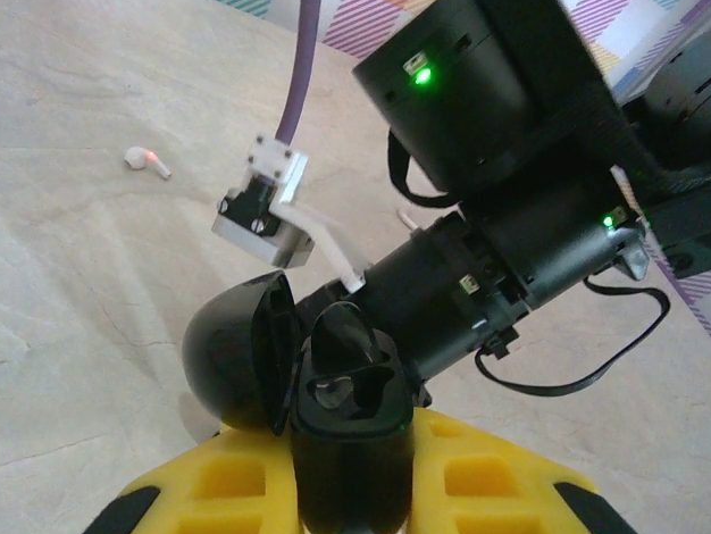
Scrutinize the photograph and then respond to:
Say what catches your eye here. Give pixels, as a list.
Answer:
- open case (344, 417)

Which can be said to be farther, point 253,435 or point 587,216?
point 587,216

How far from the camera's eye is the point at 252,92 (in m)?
0.46

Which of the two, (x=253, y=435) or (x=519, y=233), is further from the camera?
(x=519, y=233)

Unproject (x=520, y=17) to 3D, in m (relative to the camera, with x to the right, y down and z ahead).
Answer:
(0.051, -0.077, 0.136)

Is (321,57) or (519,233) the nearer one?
(519,233)

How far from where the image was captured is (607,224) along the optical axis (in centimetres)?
16.5

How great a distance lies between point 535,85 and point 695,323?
0.70 m

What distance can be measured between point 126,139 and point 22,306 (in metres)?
0.16

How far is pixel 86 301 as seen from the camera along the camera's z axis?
24.7 cm

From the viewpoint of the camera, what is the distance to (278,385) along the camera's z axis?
78 mm

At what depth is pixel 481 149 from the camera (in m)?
0.15

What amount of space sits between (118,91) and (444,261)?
0.33 m

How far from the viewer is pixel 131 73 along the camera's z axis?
15.07 inches

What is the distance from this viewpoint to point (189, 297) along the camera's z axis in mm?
280

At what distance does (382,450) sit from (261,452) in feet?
0.06

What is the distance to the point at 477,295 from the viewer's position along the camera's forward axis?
17.4 cm

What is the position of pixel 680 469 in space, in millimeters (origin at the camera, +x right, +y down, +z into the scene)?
(310, 193, 423)
